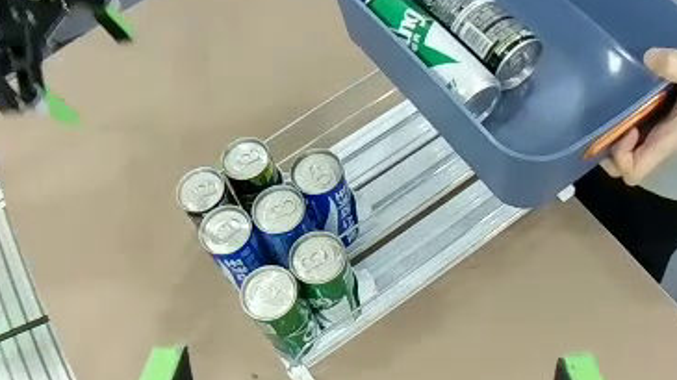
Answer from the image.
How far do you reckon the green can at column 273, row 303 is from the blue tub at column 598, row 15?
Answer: 37.7 centimeters
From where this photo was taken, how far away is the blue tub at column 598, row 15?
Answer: 53.5 centimeters
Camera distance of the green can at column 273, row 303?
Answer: 57.8 centimeters
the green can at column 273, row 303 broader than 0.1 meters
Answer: nope
